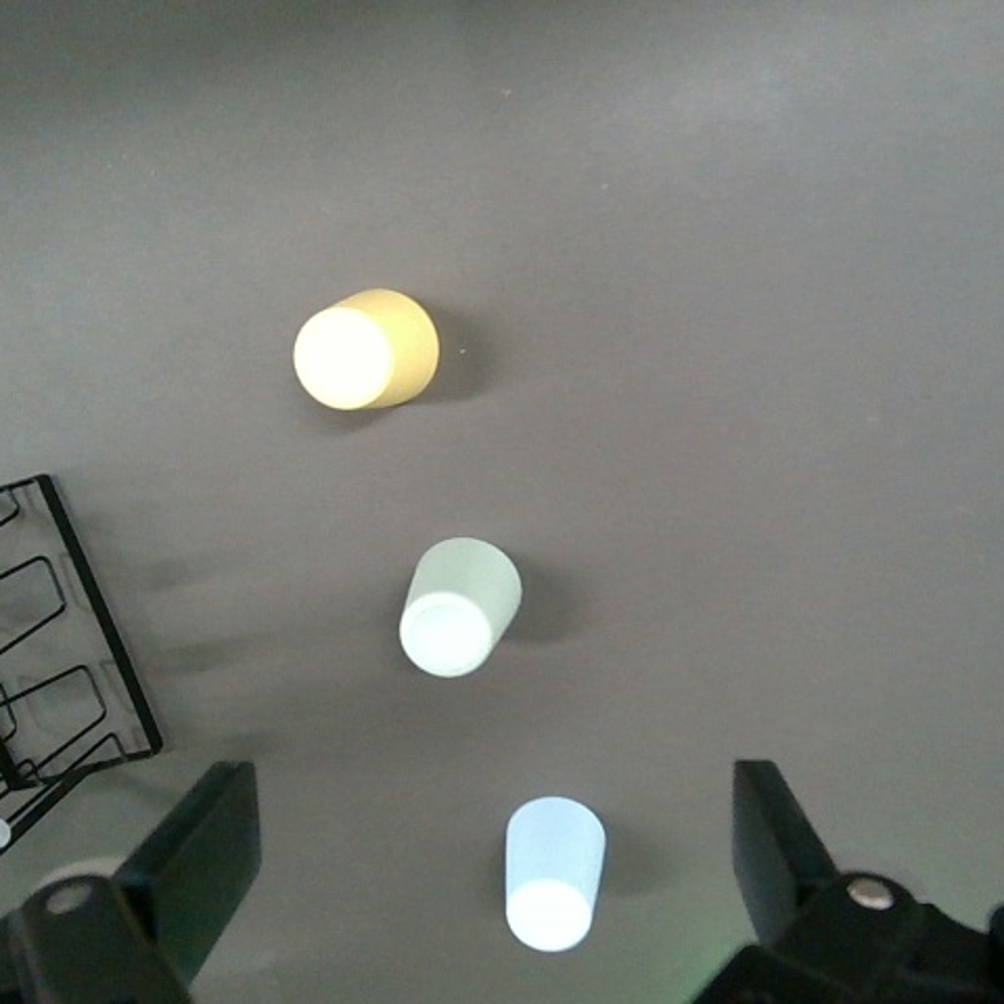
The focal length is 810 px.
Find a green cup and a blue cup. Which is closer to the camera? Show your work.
Green cup: at (459, 607), depth ≈ 48.5 cm
Blue cup: at (553, 875), depth ≈ 54.0 cm
Compare the depths: 48.5 < 54.0
Closer to the camera: green cup
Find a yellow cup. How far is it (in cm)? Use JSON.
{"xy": [360, 350], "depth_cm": 45.2}
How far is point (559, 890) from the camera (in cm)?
53.2
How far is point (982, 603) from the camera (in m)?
0.55
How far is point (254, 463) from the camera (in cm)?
56.1
